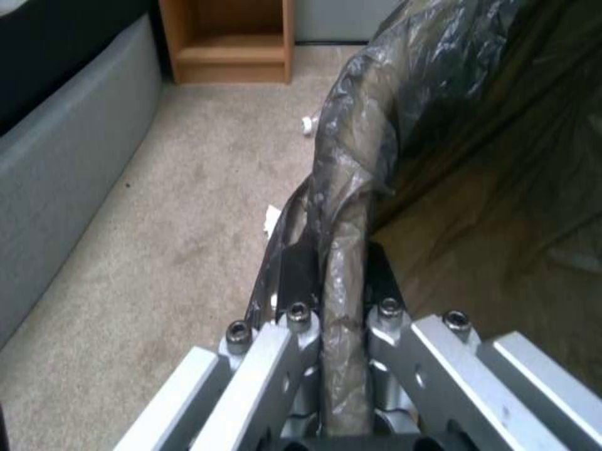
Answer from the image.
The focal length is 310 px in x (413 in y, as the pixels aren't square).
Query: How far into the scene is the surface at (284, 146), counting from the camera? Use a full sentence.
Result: The distance from the camera to the surface at (284, 146) is 81 cm.
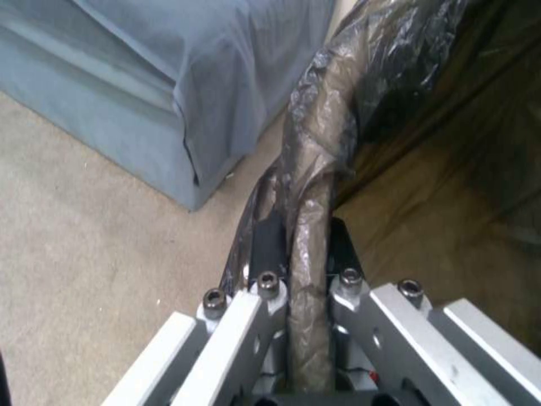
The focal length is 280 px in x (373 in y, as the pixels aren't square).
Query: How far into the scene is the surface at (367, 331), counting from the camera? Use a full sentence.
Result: The distance from the camera to the surface at (367, 331) is 9 cm.
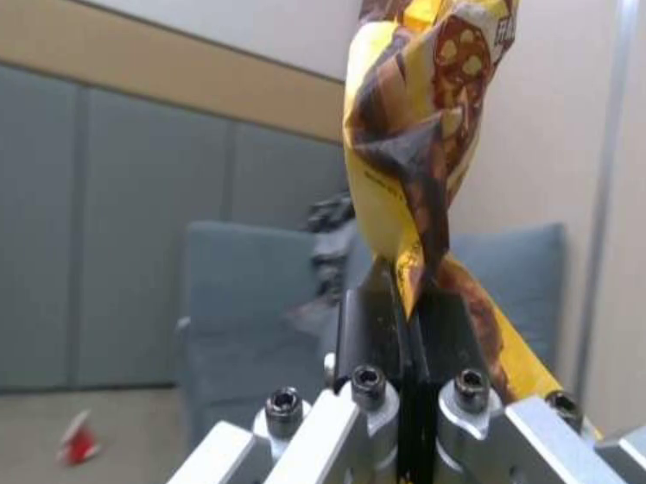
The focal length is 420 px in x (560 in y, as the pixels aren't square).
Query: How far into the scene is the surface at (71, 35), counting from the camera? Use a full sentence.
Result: The distance from the camera to the surface at (71, 35) is 165 cm.
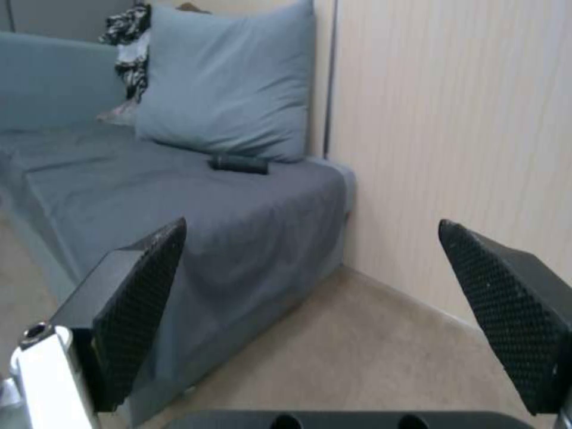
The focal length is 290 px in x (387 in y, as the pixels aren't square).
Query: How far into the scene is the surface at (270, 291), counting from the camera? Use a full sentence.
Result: The distance from the camera to the surface at (270, 291) is 70 cm.
